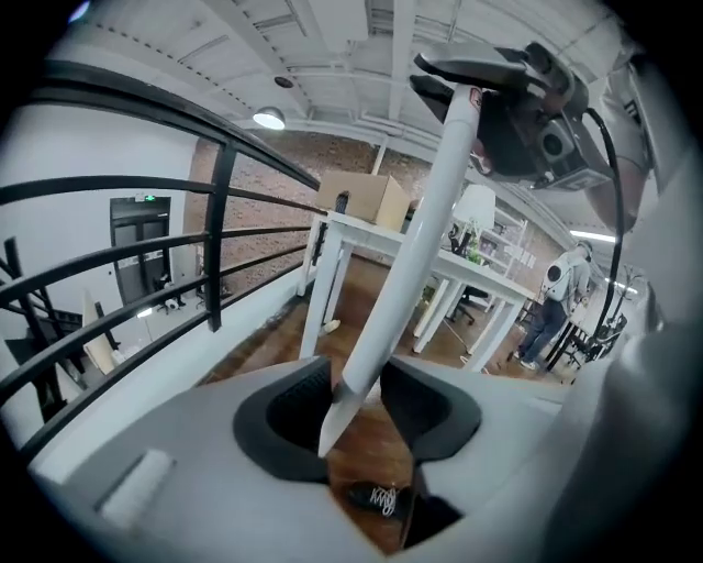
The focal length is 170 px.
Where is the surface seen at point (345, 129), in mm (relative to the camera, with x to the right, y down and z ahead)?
(-154, -3120, 2785)

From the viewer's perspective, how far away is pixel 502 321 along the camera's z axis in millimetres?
493

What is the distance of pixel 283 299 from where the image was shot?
119.6 cm

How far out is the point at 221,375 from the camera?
0.558 m

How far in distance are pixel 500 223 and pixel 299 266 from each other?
154.25 inches

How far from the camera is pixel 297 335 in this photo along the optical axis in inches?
37.23

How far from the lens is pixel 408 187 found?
3048 millimetres

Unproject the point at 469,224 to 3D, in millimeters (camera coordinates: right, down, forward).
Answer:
(602, -274, 732)

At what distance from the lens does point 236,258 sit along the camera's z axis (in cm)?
393.1

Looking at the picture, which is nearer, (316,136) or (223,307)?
(223,307)

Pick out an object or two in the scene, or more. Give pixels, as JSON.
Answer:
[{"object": "broom handle", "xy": [413, 253]}]

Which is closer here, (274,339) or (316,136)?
(274,339)

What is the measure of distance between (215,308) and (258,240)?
367.5 cm

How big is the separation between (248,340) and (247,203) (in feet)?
13.333

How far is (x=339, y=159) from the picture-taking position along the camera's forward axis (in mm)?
3079

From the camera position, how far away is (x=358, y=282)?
2.031 metres

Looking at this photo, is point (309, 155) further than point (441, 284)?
Yes

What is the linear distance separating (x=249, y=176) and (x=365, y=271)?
3.727 metres
